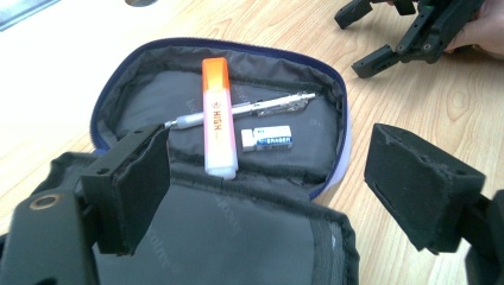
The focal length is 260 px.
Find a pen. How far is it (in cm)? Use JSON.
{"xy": [291, 103], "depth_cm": 24.5}
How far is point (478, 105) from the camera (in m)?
0.267
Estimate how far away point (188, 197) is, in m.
0.179
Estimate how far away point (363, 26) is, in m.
0.335
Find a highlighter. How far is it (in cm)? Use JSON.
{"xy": [221, 159], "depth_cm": 19.4}
